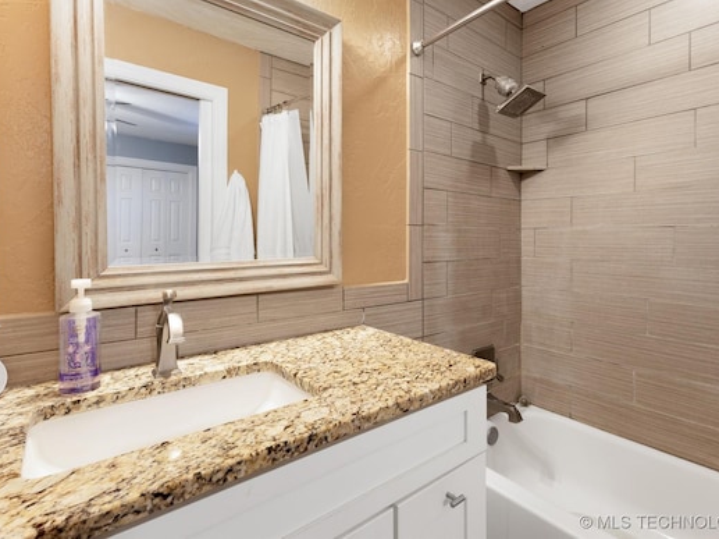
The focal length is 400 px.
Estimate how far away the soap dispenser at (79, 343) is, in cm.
80.1
